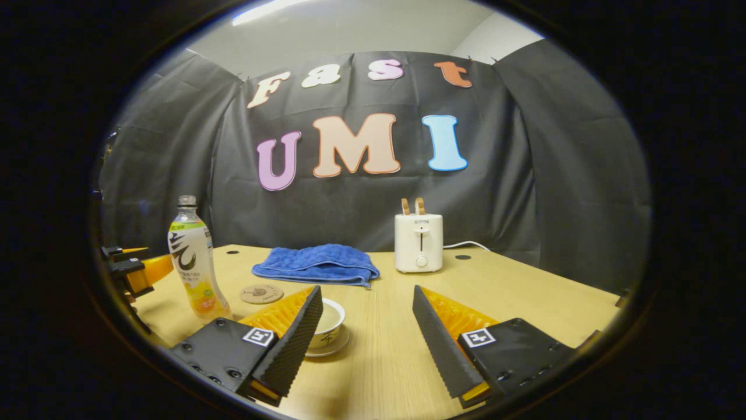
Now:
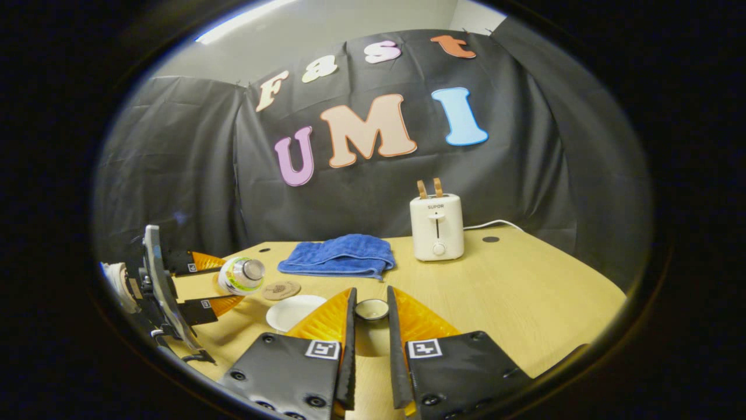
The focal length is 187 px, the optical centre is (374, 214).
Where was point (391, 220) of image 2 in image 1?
[366, 236]
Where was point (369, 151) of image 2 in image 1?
[355, 165]
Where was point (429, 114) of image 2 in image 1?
[416, 138]
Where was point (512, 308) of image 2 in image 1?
[499, 307]
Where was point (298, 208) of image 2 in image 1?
[271, 214]
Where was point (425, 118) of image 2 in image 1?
[412, 141]
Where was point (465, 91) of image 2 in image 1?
[453, 119]
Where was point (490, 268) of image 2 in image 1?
[469, 279]
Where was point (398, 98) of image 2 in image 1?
[391, 118]
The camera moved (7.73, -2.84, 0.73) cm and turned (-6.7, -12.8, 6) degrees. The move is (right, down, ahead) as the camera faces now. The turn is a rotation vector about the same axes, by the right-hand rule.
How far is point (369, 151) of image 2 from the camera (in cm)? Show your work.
Match in image 1: (355, 165)
Lens distortion: too large to triangulate
Depth ≈ 76.8 cm
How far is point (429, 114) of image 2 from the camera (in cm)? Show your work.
Match in image 1: (416, 138)
Lens distortion: too large to triangulate
Depth ≈ 66.0 cm
